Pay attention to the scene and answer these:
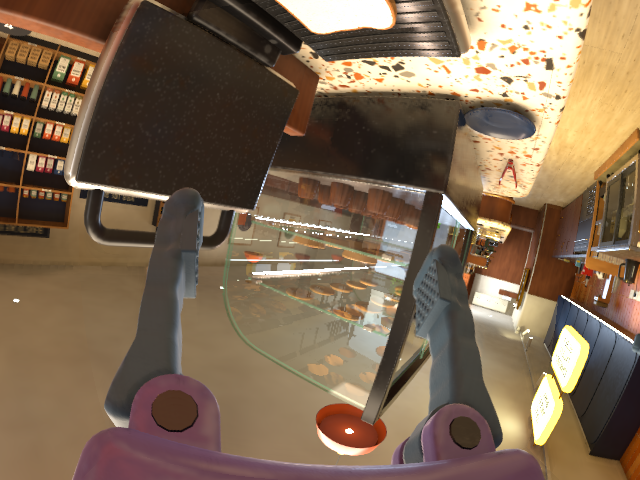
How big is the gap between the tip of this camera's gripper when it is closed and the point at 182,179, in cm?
28.3

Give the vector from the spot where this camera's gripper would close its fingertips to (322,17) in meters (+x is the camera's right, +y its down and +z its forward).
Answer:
(0.004, -0.245, 0.139)

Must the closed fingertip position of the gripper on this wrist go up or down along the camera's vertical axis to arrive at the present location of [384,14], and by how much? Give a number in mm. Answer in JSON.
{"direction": "up", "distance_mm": 229}

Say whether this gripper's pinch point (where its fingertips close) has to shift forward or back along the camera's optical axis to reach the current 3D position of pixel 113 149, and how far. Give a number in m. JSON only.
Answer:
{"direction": "forward", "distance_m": 0.127}

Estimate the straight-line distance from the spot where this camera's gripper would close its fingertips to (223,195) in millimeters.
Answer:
313

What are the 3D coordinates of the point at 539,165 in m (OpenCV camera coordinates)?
(0.628, -0.213, 0.704)

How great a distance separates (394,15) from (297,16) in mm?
109

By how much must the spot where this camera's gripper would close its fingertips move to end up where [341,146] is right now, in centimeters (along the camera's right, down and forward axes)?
(4.6, -19.8, 48.9)

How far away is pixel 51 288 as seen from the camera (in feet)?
7.192

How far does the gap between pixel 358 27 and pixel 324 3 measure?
0.167 feet

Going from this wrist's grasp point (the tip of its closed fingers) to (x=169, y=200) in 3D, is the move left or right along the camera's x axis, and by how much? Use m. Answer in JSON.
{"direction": "left", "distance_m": 0.058}

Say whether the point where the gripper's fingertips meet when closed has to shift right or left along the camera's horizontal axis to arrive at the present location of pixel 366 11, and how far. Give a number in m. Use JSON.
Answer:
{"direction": "right", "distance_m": 0.048}

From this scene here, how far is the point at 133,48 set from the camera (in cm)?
22.9

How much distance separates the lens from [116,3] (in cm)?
23.1

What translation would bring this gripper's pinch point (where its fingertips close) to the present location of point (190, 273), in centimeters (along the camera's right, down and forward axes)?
(-4.2, 1.0, -4.0)

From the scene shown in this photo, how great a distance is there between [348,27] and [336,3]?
0.144 feet

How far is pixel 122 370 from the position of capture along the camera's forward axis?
2.06 inches

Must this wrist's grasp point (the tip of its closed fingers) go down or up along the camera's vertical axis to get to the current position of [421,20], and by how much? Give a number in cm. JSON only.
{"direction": "up", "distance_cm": 23.6}

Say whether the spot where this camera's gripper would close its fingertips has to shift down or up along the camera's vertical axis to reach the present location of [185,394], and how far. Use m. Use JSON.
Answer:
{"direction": "down", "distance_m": 0.029}

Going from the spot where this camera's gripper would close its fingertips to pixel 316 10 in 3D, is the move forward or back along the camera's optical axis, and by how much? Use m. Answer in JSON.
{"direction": "forward", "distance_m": 0.127}
